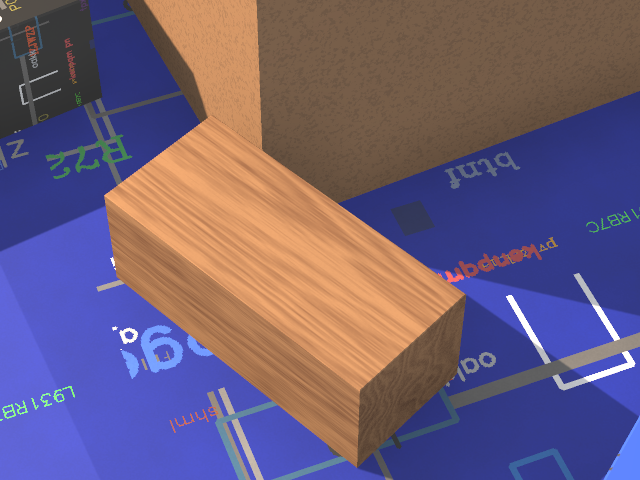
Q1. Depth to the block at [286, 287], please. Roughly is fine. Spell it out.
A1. fifty-nine centimetres

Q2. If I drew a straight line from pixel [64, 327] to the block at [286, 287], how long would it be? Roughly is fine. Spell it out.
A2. ten centimetres

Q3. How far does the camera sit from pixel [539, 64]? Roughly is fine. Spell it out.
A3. sixty-seven centimetres

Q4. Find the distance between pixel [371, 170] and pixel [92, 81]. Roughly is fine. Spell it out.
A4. thirteen centimetres

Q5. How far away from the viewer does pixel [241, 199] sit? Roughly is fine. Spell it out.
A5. sixty-one centimetres

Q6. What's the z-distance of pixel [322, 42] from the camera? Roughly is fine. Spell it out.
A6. sixty centimetres

